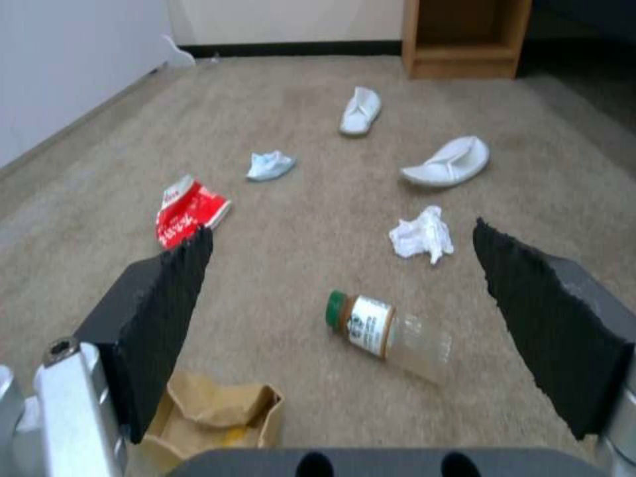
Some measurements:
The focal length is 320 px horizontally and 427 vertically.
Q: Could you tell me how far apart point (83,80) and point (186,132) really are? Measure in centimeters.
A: 41.0 cm.
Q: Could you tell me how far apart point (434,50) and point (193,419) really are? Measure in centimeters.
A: 125.1 cm.
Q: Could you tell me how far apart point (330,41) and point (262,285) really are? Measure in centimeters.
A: 124.0 cm.
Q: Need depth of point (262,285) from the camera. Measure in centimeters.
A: 53.9 cm.
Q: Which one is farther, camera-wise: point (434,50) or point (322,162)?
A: Point (434,50).
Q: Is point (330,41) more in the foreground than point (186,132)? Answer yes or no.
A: No.
